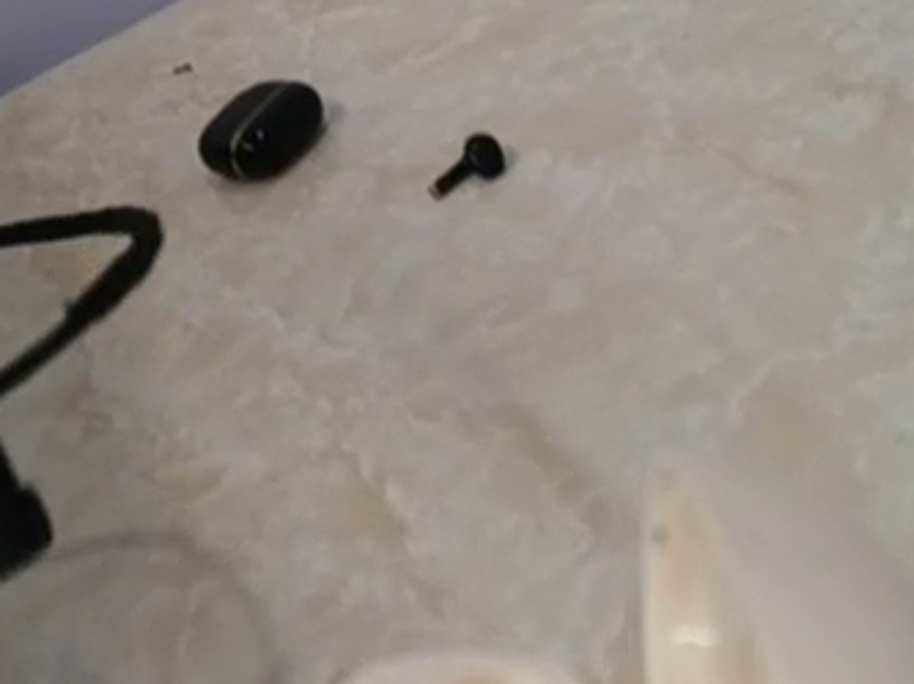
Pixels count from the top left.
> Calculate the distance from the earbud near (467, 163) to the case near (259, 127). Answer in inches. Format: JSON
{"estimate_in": 3.9}
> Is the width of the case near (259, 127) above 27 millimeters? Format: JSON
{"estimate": true}
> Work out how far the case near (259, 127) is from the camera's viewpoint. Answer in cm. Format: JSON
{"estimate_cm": 57.5}
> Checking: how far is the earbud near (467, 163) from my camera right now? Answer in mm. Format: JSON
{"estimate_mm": 528}
